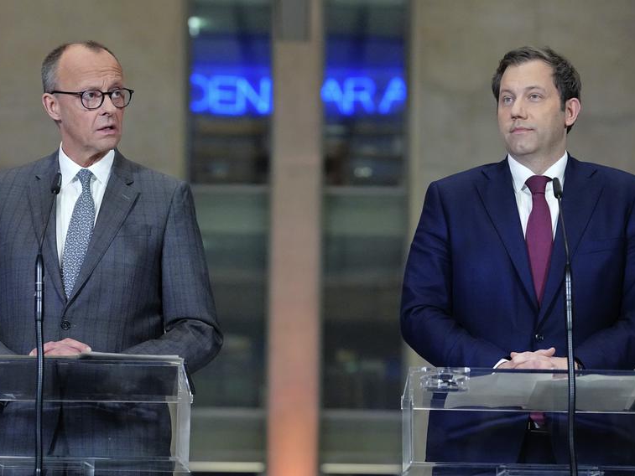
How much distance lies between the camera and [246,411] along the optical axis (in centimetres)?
1637

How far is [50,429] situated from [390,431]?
1078cm

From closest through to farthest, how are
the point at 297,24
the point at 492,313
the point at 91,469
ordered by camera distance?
1. the point at 91,469
2. the point at 492,313
3. the point at 297,24

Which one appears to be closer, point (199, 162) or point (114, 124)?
point (114, 124)

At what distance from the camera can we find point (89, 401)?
225 inches

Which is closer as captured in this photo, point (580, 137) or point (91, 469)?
point (91, 469)

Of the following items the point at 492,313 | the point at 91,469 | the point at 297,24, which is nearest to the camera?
the point at 91,469

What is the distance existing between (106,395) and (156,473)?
0.98 feet

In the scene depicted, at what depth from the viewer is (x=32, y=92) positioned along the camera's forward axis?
16610 mm

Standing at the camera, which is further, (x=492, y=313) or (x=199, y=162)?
(x=199, y=162)

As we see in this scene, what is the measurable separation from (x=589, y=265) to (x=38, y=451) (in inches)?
85.6

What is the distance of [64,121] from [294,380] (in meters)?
8.93

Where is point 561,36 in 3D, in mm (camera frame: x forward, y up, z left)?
(16694, 1359, -1644)

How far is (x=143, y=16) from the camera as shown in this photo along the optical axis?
1675cm

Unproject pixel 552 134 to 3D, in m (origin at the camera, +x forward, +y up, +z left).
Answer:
(7.35, 0.31, -0.70)

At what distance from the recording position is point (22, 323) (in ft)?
23.3

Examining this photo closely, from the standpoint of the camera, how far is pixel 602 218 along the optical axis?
7.22m

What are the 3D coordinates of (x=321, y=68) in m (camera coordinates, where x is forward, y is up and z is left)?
(16.75, 1.15, -0.03)

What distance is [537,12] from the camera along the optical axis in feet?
55.1

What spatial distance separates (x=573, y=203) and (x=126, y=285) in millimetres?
1332

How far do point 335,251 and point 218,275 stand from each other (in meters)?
0.82

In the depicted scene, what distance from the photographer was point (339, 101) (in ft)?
55.5

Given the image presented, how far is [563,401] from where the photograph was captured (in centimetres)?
561
